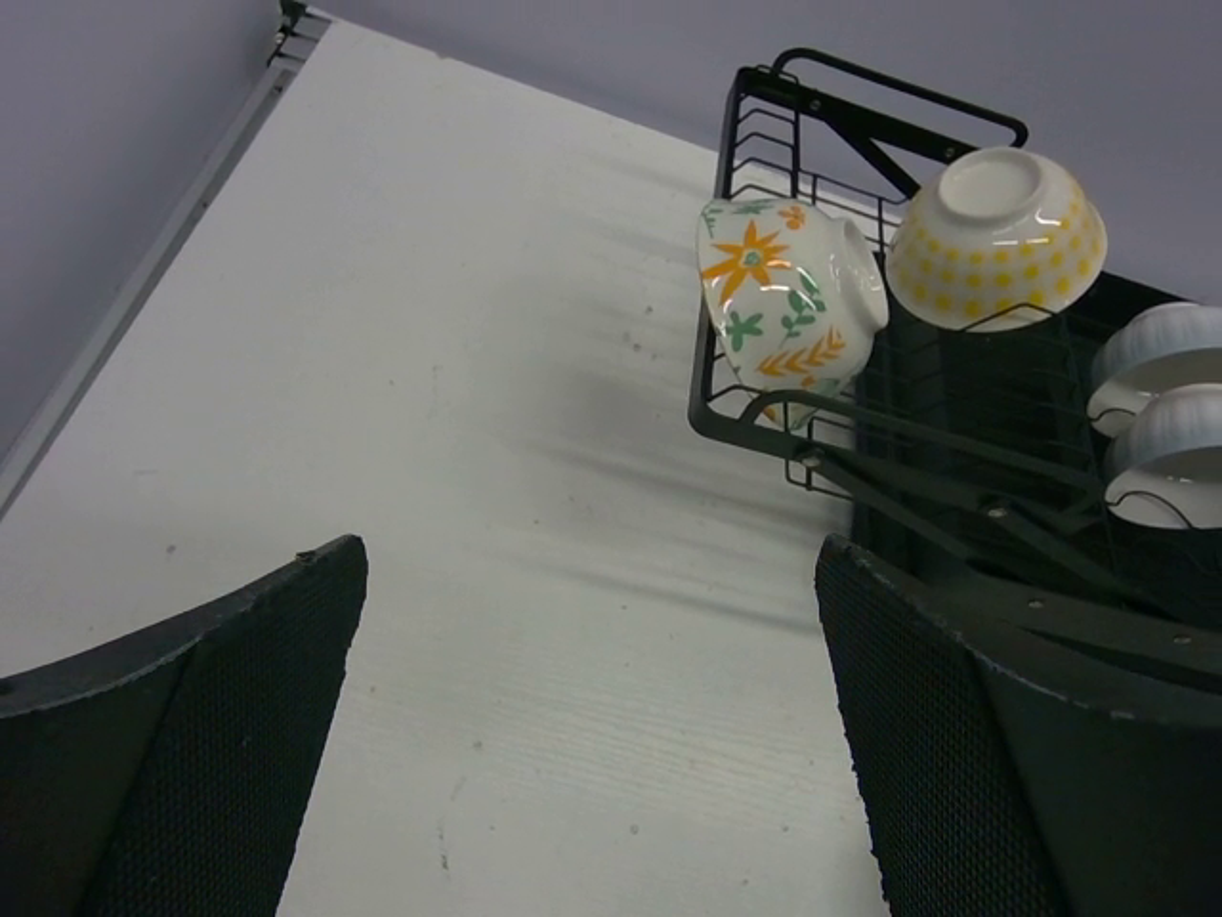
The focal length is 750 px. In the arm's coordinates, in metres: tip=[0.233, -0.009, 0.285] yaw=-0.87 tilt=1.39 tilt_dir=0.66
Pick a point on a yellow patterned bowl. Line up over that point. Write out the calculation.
Yellow patterned bowl: at (999, 243)
Spot straight below the gripper: (466, 784)
Error right in the picture ≈ 0.240 m
Error up in the picture ≈ 0.252 m
Picture right, in the arm's axes = (cos(yaw), sin(yaw)) = (cos(-0.87), sin(-0.87)) = (0.645, -0.764)
Picture up, in the arm's axes = (-sin(yaw), cos(yaw)) = (0.764, 0.645)
Move = error right × picture right + error up × picture up = 0.240 × (0.645, -0.764) + 0.252 × (0.764, 0.645) = (0.347, -0.021) m
Goal = tip + move = (0.233, -0.009) + (0.347, -0.021) = (0.580, -0.030) m
Distance to move = √(0.347² + (-0.021)²) = 0.348 m
Already lined up (within 0.02 m)? 0.348 ≥ 0.02, so no
